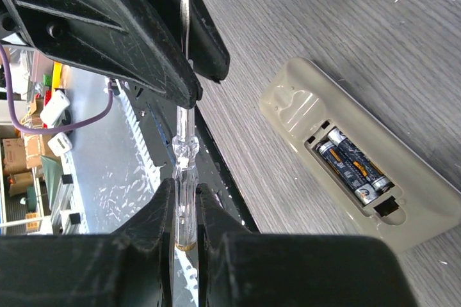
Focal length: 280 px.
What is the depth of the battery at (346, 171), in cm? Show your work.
True size ≈ 4.2 cm
Edge pixels: (323, 143), (372, 201)
Size in the image = sqrt((372 - 323)^2 + (201 - 143)^2) = 76 px
Depth = focal length * true size / size in the image = 280 * 4.2 / 76 = 15.5 cm
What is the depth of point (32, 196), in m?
3.567
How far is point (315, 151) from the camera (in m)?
0.175
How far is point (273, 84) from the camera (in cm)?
19.8
